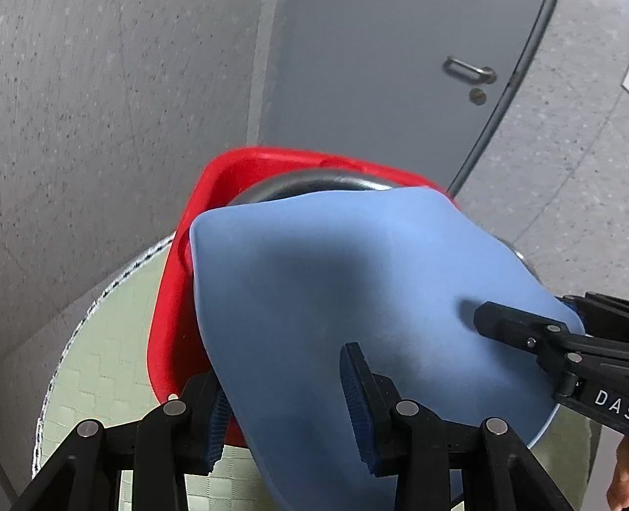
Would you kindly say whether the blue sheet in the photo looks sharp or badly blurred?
It looks reasonably sharp

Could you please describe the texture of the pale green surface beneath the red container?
A woven, basket-like texture

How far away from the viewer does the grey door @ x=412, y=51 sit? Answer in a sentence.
It's 0.779 meters away.

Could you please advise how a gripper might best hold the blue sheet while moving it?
Pinch it firmly by its edge

